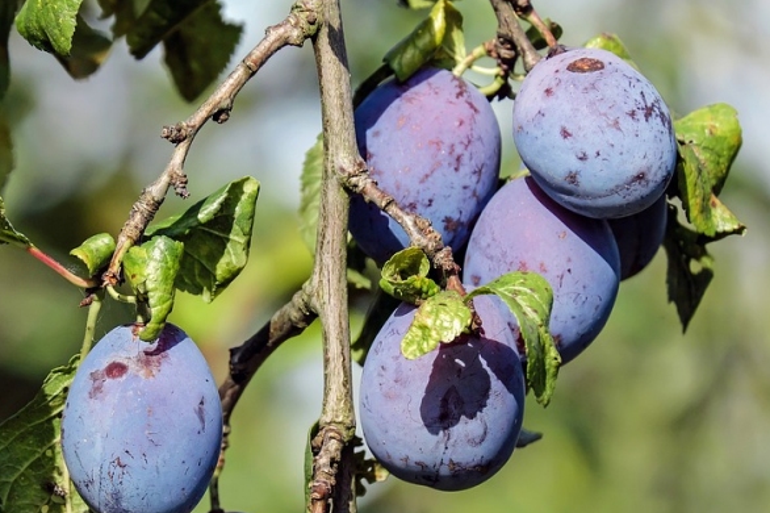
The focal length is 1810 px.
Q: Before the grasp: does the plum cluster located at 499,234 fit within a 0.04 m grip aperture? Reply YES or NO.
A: NO
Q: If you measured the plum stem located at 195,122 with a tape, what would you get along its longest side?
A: approx. 0.079 m
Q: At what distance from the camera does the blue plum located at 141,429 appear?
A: approx. 0.407 m
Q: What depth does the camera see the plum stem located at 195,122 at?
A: approx. 0.418 m
